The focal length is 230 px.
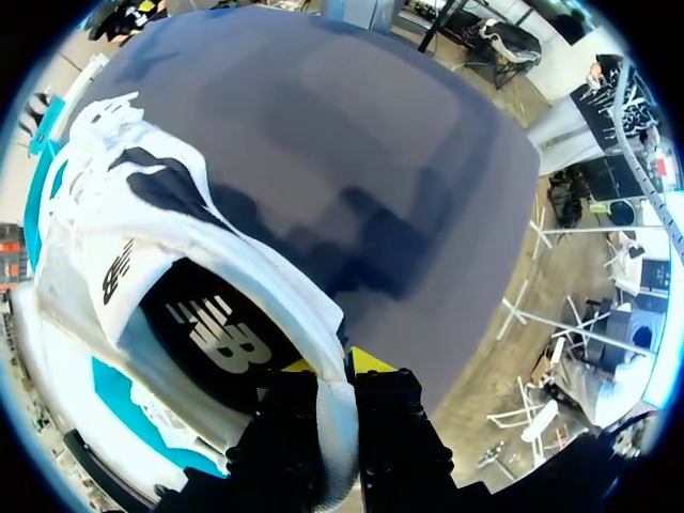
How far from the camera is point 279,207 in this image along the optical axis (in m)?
0.319

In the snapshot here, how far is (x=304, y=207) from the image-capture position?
1.057 feet

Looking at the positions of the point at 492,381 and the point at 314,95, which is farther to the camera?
the point at 492,381

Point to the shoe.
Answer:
[160,246]

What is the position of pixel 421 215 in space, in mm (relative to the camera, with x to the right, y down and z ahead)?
(129, -74, 339)

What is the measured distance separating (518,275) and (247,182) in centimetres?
165.7

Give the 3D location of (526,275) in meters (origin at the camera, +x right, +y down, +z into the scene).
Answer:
(1.334, 0.096, 1.218)

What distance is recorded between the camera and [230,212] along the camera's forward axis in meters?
0.312

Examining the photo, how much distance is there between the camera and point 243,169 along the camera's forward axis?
1.022 ft

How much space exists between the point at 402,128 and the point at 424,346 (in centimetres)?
37.6

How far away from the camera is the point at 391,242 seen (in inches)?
13.22

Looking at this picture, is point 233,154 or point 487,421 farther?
point 487,421

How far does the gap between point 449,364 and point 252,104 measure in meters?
0.592

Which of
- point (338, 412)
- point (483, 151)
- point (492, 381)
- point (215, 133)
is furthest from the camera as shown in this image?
point (492, 381)

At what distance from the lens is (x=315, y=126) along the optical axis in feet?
1.047

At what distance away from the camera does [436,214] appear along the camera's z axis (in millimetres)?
342

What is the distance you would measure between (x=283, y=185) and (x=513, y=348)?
1.832m

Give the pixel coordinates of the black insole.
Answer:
[214, 333]

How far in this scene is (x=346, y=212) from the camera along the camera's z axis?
1.076 ft
